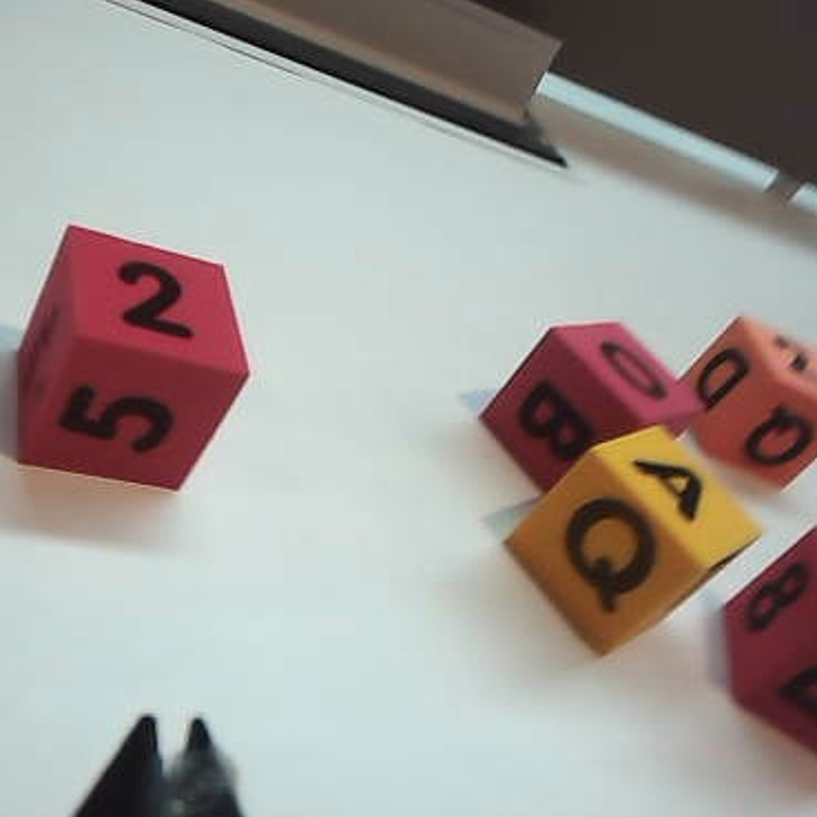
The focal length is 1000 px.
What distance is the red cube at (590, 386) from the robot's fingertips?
0.313 metres
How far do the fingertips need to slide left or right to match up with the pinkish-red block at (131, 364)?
0.028 metres left
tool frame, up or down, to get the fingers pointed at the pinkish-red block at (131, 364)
down
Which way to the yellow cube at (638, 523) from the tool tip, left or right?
right
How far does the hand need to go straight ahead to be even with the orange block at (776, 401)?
0.333 metres
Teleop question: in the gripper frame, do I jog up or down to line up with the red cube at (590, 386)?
down
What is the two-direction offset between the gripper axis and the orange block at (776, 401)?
0.240 metres right, then 0.164 metres down
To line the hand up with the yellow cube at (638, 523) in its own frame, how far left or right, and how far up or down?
0.127 metres right, then 0.125 metres down
